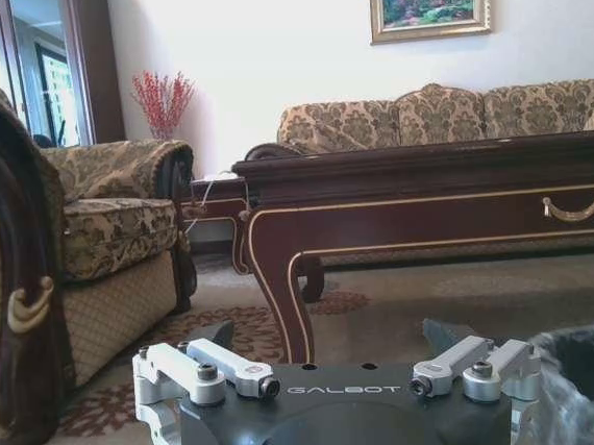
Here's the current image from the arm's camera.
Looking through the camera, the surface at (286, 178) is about 83cm away.
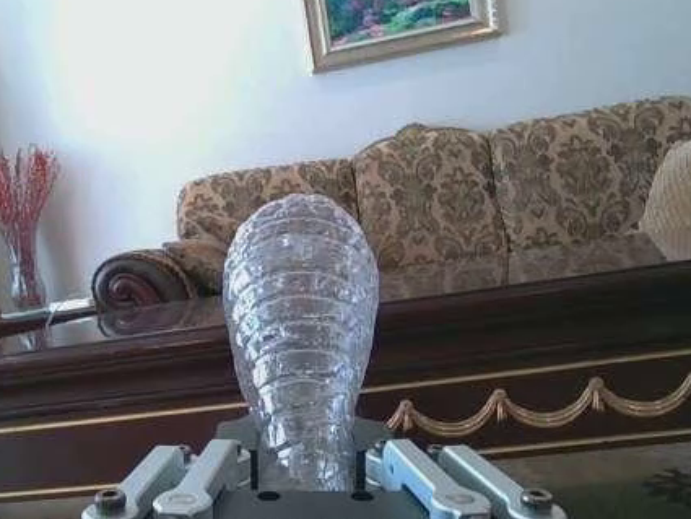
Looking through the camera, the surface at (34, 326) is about 208cm away.
